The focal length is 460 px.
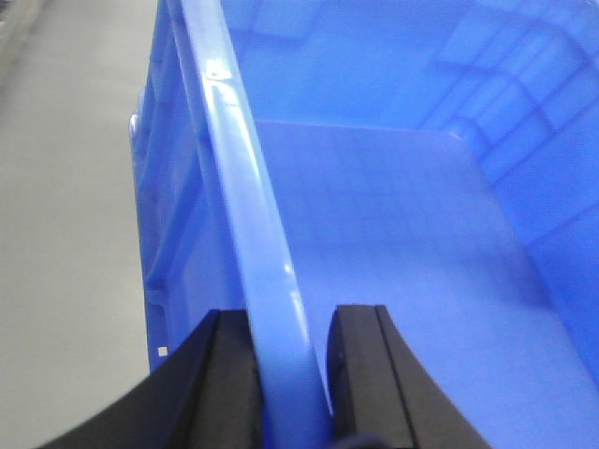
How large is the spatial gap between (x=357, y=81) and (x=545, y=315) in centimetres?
24.0

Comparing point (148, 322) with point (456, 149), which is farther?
point (456, 149)

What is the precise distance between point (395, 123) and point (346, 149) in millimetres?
61

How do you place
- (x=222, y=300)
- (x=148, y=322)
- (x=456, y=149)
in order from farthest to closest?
(x=456, y=149) > (x=148, y=322) > (x=222, y=300)

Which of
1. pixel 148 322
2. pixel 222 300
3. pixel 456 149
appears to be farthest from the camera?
pixel 456 149

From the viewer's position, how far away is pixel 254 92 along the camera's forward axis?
13.41 inches

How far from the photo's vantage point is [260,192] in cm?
10.9

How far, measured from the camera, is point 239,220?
104mm

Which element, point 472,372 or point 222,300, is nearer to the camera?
point 222,300

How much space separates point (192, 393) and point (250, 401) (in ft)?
0.036

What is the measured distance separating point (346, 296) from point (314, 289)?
0.025 metres

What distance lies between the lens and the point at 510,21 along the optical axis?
1.107 ft

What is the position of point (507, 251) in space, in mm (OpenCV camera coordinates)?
(187, 40, 397)

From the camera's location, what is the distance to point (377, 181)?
384mm

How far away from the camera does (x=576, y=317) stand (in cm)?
37.3

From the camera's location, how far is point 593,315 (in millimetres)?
363

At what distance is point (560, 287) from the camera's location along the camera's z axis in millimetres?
385

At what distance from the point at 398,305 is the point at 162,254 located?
166mm

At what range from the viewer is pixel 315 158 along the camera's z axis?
372 millimetres

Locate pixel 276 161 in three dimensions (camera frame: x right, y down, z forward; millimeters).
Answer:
(-9, -33, 355)

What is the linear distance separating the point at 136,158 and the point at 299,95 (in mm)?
209

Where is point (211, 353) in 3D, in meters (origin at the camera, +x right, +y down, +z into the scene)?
(-0.016, 0.031, 0.096)
